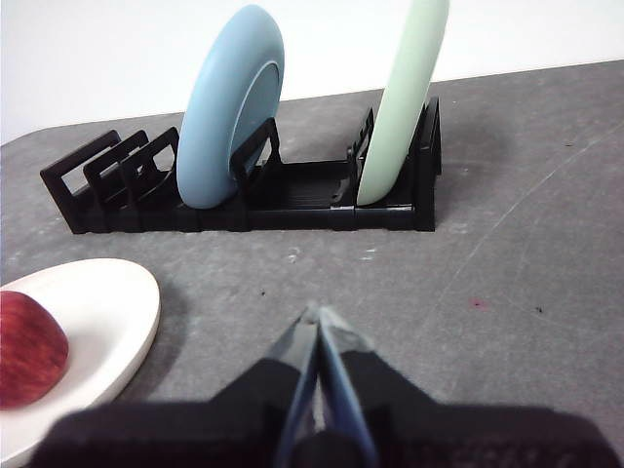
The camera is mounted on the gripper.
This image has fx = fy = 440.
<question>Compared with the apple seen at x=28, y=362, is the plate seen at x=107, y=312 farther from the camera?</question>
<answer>yes</answer>
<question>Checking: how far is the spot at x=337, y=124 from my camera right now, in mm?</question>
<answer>645 millimeters</answer>
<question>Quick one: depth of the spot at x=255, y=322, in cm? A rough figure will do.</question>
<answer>32 centimeters</answer>
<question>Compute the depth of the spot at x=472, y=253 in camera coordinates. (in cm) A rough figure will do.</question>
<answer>34 centimeters</answer>
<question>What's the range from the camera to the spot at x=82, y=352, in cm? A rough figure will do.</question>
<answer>33 centimeters</answer>
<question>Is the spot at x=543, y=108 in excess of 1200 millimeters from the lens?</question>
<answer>no</answer>
